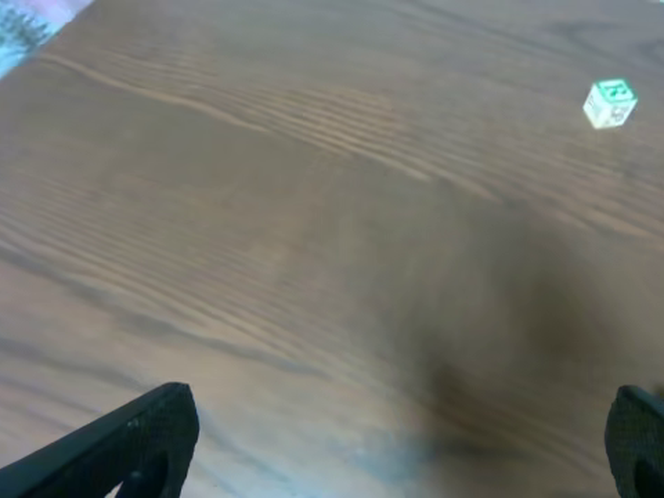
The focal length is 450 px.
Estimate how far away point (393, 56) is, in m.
0.465
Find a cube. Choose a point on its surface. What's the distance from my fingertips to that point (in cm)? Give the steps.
Where the fingertips would meet: pixel (393, 409), depth ≈ 9.5 cm
Cube: pixel (610, 103), depth ≈ 39.5 cm
Forward = object depth − fingertip depth = 39.5 − 9.5 = 30.0 cm
Right of the fingertips ≈ 18.9 cm
Down from the fingertips ≈ -16.4 cm
Total distance = √(forward² + right² + down²) = √(30.0² + 18.9² + (-16.4)²) = 39.1 cm
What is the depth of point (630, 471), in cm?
8.6
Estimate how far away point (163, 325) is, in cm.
32.2
